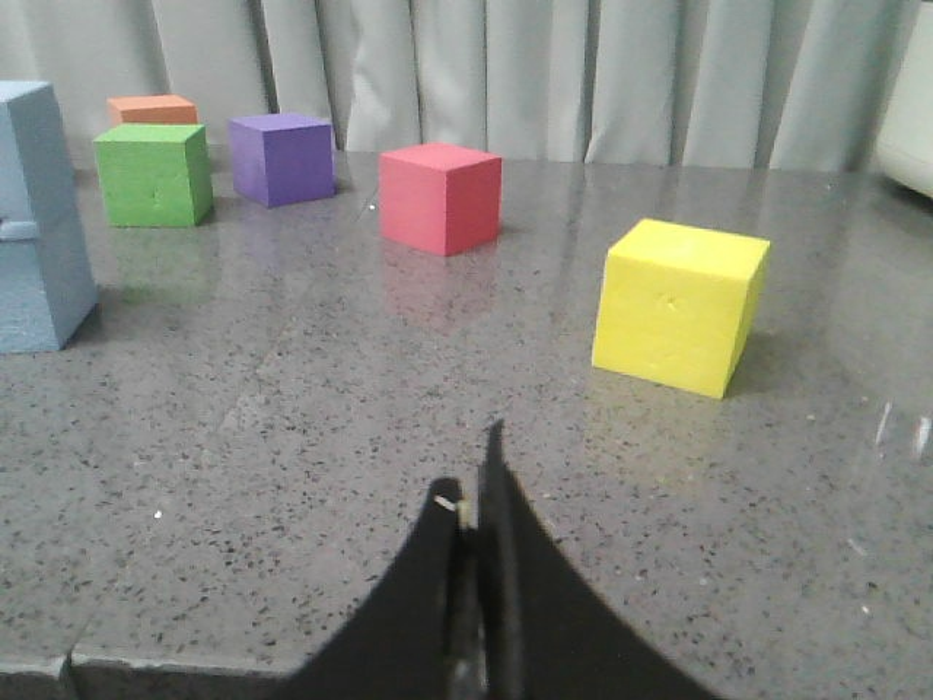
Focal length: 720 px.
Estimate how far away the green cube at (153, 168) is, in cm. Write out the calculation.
Real span ≈ 7.3 cm
Edge pixels: (153, 124), (153, 226)
Span in the image = 226 - 124 = 102 px
Distance from the camera = focal length * real span / span in the image = 720 * 7.3 / 102 = 51.5 cm
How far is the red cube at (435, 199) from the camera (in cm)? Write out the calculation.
Real span ≈ 8.2 cm
Edge pixels: (381, 199), (499, 199)
Span in the image = 499 - 381 = 118 px
Distance from the camera = focal length * real span / span in the image = 720 * 8.2 / 118 = 50.0 cm
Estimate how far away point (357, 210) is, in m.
0.570
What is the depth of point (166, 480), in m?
0.263
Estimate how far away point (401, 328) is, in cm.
38.1
